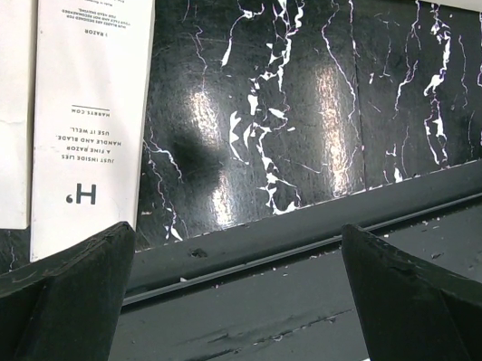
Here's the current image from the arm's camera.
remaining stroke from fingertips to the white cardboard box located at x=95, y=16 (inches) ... 4.2
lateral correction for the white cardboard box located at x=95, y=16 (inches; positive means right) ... -3.1
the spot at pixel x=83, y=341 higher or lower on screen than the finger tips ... lower
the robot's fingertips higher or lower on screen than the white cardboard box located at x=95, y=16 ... lower
